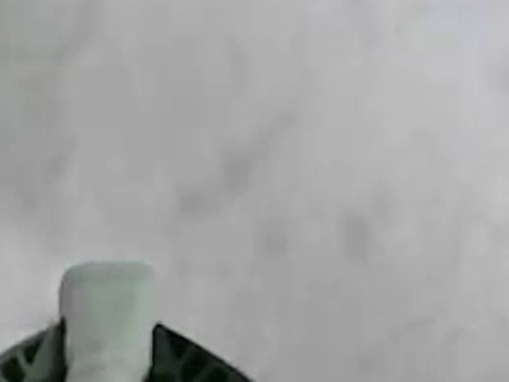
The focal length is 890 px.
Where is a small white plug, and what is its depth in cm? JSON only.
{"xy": [105, 307], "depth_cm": 12.6}
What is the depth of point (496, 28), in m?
0.186
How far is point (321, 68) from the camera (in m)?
0.177
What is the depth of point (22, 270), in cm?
16.3
